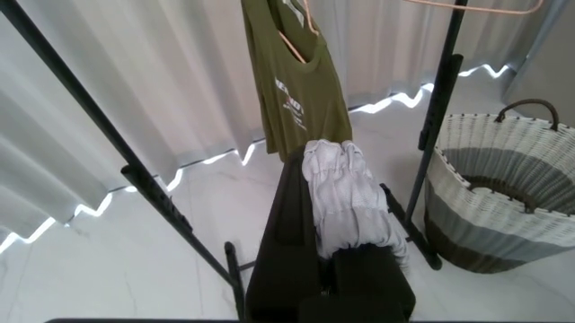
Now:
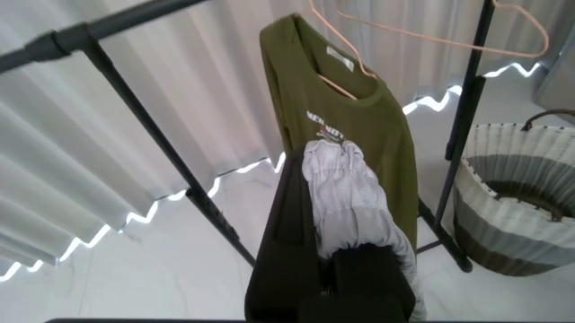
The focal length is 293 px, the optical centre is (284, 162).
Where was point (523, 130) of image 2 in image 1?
[496, 121]
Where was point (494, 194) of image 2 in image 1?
[467, 184]
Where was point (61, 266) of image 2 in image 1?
out of view
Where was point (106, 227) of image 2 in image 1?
[50, 220]
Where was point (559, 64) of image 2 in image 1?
[527, 65]
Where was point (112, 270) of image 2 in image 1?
[53, 269]
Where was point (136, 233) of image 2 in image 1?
[84, 228]
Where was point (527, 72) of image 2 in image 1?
[496, 73]
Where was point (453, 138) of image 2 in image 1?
[426, 126]
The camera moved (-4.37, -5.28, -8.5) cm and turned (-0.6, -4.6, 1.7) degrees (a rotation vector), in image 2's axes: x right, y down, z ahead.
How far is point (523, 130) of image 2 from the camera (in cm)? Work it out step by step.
Match in image 1: (496, 121)
Lens distortion: small
Corrected for the turn = (496, 121) rotated by (0.6, 4.6, -1.7) degrees = (533, 108)
Shift in y = 108 - 130 = -22 px
Pixels from centre = 108 - 162 = -54 px
Depth = (focal length * move down - pixels from centre * move ahead) / shift = (293 * (-5.28) - (-54) * (-8.5)) / (-22) = (-1547.04 - 459) / (-22) = -2006.04 / (-22) = 91.2 cm
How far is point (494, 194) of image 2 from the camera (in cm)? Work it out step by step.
Match in image 1: (467, 184)
Lens distortion: small
Corrected for the turn = (467, 184) rotated by (0.6, 4.6, -1.7) degrees = (502, 176)
Shift in y = 176 - 194 = -18 px
Pixels from centre = 176 - 162 = 14 px
Depth = (focal length * move down - pixels from centre * move ahead) / shift = (293 * (-5.28) - 14 * (-8.5)) / (-18) = (-1547.04 - (-119)) / (-18) = -1428.04 / (-18) = 79.3 cm
